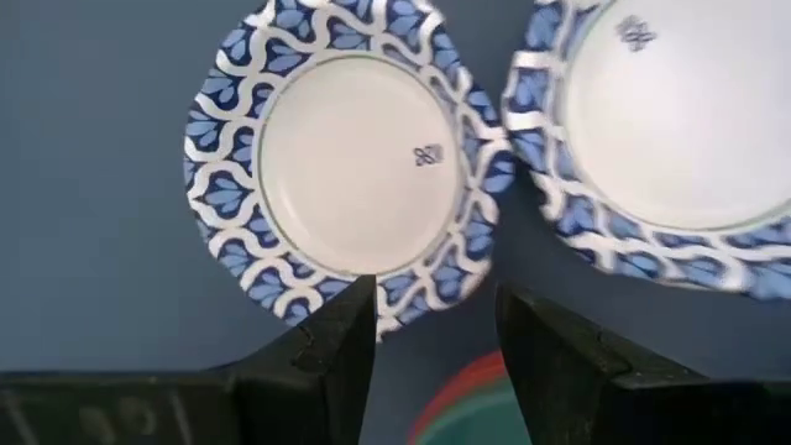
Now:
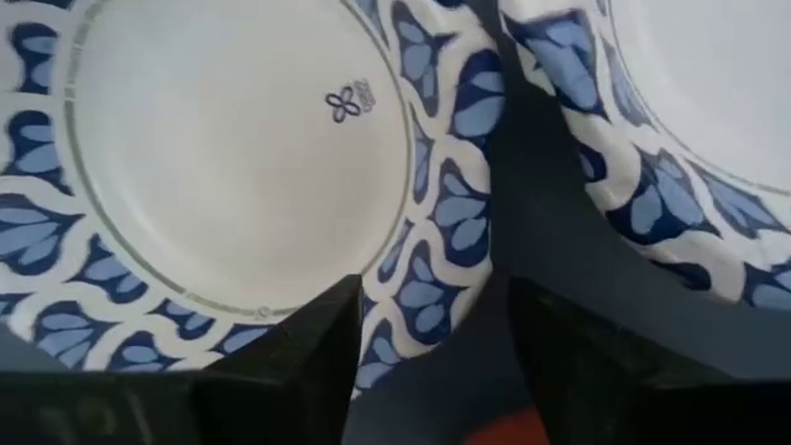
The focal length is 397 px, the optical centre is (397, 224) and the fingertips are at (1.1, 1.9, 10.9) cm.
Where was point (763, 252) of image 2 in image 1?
[625, 246]
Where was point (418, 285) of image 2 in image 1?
[447, 269]
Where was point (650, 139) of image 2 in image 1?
[575, 188]
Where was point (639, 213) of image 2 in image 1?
[563, 222]
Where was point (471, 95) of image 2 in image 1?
[494, 171]
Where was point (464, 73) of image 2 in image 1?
[493, 160]
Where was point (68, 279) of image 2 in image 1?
[241, 226]
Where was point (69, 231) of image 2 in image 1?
[246, 198]
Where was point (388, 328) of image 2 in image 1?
[425, 291]
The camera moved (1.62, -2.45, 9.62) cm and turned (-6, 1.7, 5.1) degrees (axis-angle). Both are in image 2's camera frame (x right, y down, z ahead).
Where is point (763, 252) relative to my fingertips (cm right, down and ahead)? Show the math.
Match in image 1: (625, 246)
Lens distortion: small
Corrected for the turn = (625, 246) rotated by (6, -1.7, -5.1) degrees = (609, 185)
Disparity in x = 609 - 763 = -154 px
Pixels from centre = 609 - 397 = 212 px
Depth = (focal length * move right - pixels from centre * move ahead) / disparity = (397 * 1.62 - 212 * 9.62) / (-154) = (643.14 - 2039.44) / (-154) = -1396.3 / (-154) = 9.1 cm
Right of the camera = (x - centre x) * depth / focal length = (763 - 397) * 9.1 / 397 = 8.4 cm
Down from the camera = (y - centre y) * depth / focal length = (252 - 224) * 9.1 / 397 = 0.6 cm
Offset = (right, down, depth) - fingertips = (8.4, 0.6, 9.1) - (1.1, 1.9, 10.9) = (7.3, -1.3, -1.8) cm
If I closed now, would that point be between the fingertips? no
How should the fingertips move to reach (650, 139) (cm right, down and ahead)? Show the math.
Match in image 1: (575, 188)
Lens distortion: small
Corrected for the turn = (575, 188) rotated by (6, -1.7, -5.1) degrees = (558, 131)
Disparity in x = 558 - 650 = -92 px
Pixels from centre = 558 - 397 = 161 px
Depth = (focal length * move right - pixels from centre * move ahead) / disparity = (397 * 1.62 - 161 * 9.62) / (-92) = (643.14 - 1548.82) / (-92) = -905.68 / (-92) = 9.8 cm
Right of the camera = (x - centre x) * depth / focal length = (650 - 397) * 9.8 / 397 = 6.2 cm
Down from the camera = (y - centre y) * depth / focal length = (139 - 224) * 9.8 / 397 = -2.1 cm
Offset = (right, down, depth) - fingertips = (6.2, -2.1, 9.8) - (1.1, 1.9, 10.9) = (5.1, -4.0, -1.1) cm
If I closed now, would that point be between the fingertips? no
